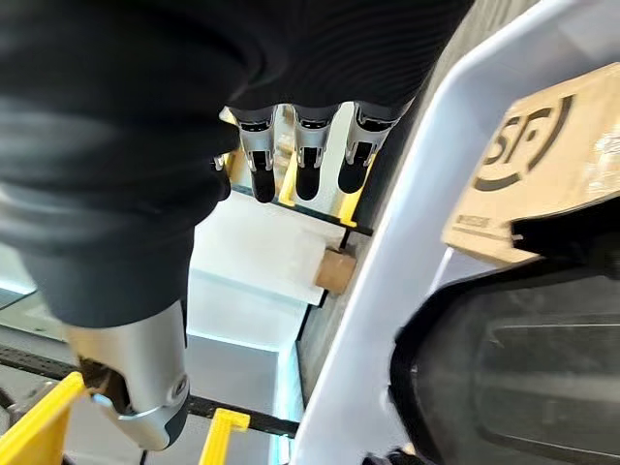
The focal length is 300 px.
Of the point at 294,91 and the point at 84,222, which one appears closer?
the point at 84,222

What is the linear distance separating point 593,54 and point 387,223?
0.218m

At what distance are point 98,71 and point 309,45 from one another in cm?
4.0

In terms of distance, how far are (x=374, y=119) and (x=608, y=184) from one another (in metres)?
0.132

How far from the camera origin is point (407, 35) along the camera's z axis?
0.066 m

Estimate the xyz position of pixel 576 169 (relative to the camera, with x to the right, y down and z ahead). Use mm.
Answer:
(158, -44, 170)

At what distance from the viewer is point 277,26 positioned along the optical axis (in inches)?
2.08

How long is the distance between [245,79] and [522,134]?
0.792ft

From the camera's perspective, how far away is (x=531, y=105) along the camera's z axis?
213mm

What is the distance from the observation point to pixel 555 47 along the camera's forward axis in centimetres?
18.5

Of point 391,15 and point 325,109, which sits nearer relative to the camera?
point 391,15

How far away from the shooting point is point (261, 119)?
5.33 inches

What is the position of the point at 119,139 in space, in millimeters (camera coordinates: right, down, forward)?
(-26, -16, 45)

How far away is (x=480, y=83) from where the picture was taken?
262 mm

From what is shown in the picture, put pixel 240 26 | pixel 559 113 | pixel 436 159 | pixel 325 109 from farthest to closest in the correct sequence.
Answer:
1. pixel 436 159
2. pixel 559 113
3. pixel 325 109
4. pixel 240 26

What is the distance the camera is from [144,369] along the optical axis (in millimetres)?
75

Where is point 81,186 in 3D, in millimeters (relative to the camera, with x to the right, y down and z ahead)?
(-34, -10, 49)

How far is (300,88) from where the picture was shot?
7.7cm

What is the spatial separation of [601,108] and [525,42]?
0.249 ft

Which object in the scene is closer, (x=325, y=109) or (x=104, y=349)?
(x=104, y=349)

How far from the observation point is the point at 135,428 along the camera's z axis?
8.4 cm

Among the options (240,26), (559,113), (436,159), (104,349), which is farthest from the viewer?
(436,159)

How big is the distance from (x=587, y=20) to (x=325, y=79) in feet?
0.626
